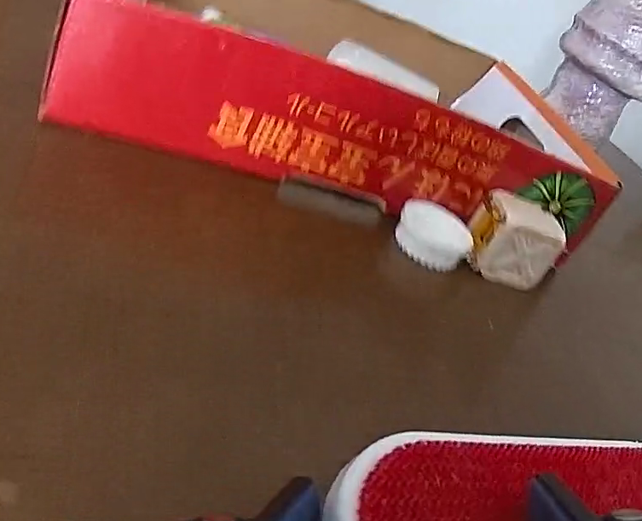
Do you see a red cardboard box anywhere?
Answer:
Yes
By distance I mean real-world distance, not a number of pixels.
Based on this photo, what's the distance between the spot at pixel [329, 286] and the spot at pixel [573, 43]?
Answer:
23.8 in
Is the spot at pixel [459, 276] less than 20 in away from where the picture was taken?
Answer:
Yes
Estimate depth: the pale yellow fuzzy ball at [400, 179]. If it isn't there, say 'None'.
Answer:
None
